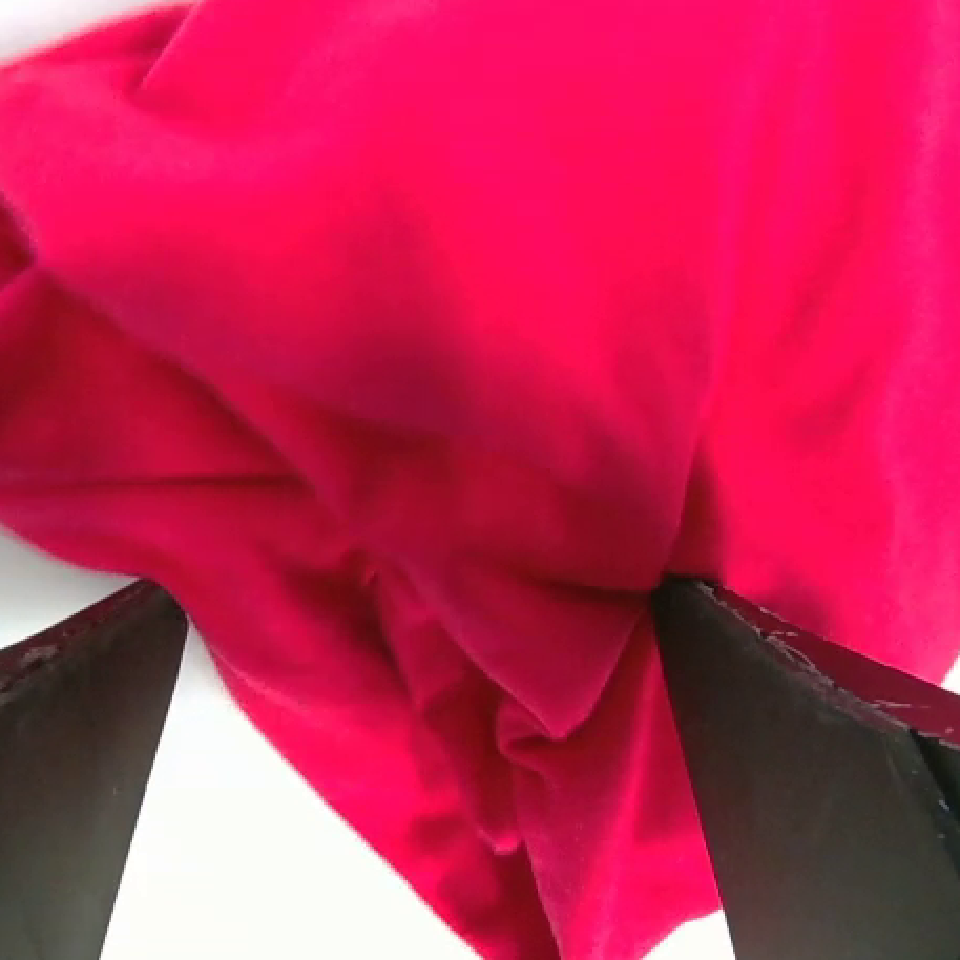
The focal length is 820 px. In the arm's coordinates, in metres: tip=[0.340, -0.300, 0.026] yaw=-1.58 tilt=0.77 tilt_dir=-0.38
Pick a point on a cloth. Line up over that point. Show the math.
Cloth: at (404, 318)
Spot straight below the gripper: (404, 585)
Error right in the image ≈ -0.007 m
Error up in the image ≈ 0.047 m
Image right, in the arm's axes = (cos(yaw), sin(yaw)) = (cos(-1.58), sin(-1.58)) = (-0.009, -1.000)
Image up, in the arm's axes = (-sin(yaw), cos(yaw)) = (1.000, -0.009)
Move = error right × image right + error up × image up = -0.007 × (-0.009, -1.000) + 0.047 × (1.000, -0.009) = (0.047, 0.007) m
Target = tip + move = (0.340, -0.300) + (0.047, 0.007) = (0.387, -0.293) m
Distance to move = √(0.047² + 0.007²) = 0.048 m
Lined up before the move (within 0.02 m)? 0.048 ≥ 0.02, so no
